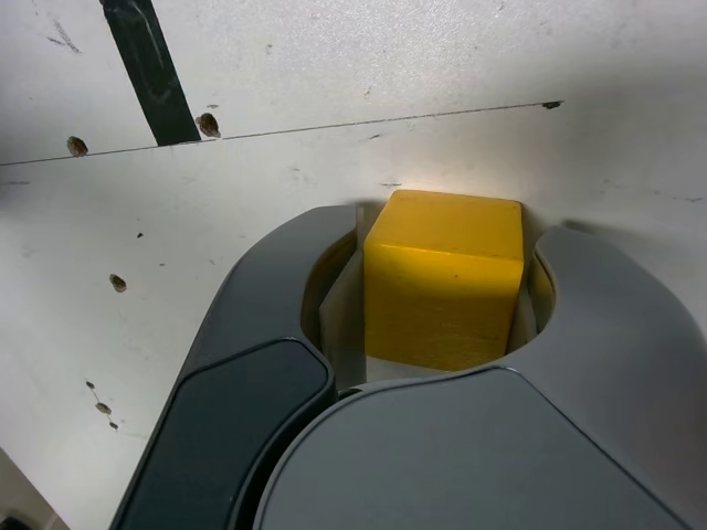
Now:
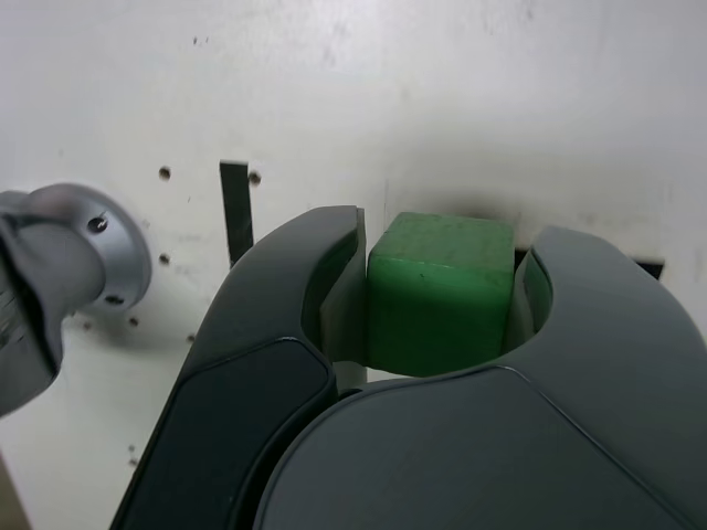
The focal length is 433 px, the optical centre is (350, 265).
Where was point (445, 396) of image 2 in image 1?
on the gripper
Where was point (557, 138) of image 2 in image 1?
out of view
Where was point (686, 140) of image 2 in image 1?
out of view
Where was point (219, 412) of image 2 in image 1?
on the gripper
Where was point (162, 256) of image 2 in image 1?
out of view
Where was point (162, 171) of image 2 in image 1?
out of view
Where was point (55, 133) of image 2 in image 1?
out of view
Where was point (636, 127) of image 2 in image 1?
out of view
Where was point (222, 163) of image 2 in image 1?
out of view
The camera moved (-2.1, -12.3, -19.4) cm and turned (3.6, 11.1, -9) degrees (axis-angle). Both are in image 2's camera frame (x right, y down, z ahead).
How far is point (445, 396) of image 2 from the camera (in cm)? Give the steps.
In image 1: it moves with the camera, so can't triangulate
Estimated depth ~ 6.4 cm
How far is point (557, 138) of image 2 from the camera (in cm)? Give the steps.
In image 1: out of view, so can't triangulate
Estimated depth ~ 23.4 cm
